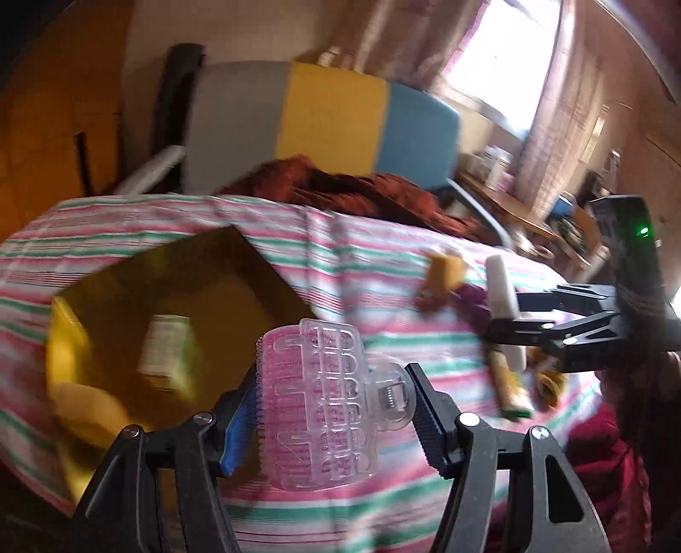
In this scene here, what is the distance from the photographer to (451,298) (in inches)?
16.24

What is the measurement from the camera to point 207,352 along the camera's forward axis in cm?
25.0

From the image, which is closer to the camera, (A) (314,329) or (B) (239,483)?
(A) (314,329)

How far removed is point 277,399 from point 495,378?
33.2 centimetres

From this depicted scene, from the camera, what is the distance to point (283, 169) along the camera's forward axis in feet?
1.90

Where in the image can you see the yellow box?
[68, 336]

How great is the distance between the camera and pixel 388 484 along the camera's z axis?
0.623 ft

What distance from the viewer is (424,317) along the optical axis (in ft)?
1.18

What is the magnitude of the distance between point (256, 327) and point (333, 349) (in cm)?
20.9

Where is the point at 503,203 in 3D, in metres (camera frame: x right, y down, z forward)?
(0.824, -0.461, 1.031)

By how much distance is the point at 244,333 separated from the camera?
0.28 metres

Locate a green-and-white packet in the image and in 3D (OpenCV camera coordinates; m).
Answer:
(164,349), at (-0.160, 0.048, 0.204)

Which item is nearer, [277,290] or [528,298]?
[528,298]

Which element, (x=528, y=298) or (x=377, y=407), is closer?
(x=377, y=407)

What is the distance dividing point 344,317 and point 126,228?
430 millimetres

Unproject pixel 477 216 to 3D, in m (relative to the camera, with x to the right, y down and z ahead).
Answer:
(0.555, -0.315, 0.880)

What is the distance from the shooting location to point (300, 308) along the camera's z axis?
10.47 inches

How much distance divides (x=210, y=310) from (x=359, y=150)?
884 millimetres

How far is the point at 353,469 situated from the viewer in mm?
76

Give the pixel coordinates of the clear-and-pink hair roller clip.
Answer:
(317,404)
